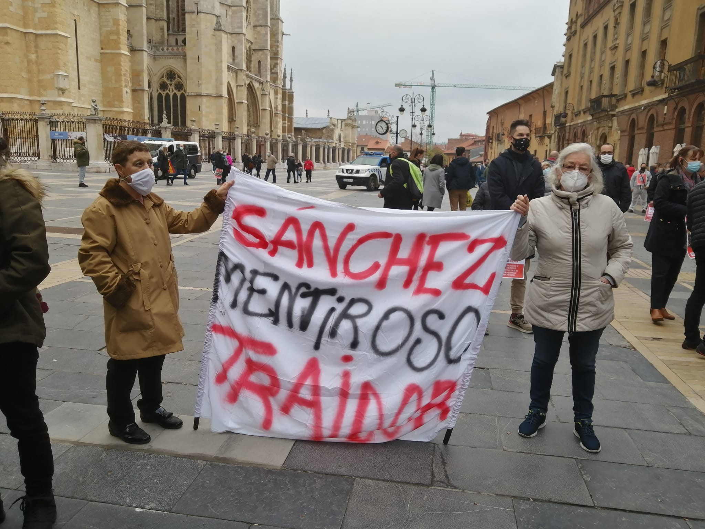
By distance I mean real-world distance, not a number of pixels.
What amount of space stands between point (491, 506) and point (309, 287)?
4.90 feet

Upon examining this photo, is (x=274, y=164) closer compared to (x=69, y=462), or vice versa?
(x=69, y=462)

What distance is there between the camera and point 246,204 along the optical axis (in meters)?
3.32

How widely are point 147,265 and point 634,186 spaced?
69.4 ft

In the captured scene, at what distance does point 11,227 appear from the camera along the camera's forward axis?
227cm

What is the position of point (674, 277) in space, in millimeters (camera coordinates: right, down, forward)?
(3441, 134, 5930)

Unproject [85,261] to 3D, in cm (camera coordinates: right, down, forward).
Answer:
(-137, -2, 286)

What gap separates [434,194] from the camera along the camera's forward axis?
11070 mm

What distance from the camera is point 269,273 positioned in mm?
3266

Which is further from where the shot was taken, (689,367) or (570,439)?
(689,367)

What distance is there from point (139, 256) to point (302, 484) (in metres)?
1.48

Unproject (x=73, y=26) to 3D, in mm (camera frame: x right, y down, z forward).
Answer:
(-17224, -14699, 34250)

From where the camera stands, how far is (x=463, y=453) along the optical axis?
10.5 ft

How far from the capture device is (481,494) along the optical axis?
2814mm

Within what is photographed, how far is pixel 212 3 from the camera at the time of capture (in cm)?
4512

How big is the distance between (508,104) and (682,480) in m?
64.8

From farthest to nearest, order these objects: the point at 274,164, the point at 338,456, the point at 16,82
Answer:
the point at 16,82 → the point at 274,164 → the point at 338,456

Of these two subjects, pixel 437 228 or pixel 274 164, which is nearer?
pixel 437 228

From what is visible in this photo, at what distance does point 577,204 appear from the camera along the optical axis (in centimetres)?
321

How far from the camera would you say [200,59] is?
45.3 m

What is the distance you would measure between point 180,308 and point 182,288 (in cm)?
98

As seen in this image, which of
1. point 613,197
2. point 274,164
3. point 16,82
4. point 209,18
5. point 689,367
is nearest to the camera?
point 689,367

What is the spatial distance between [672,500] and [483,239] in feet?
5.38
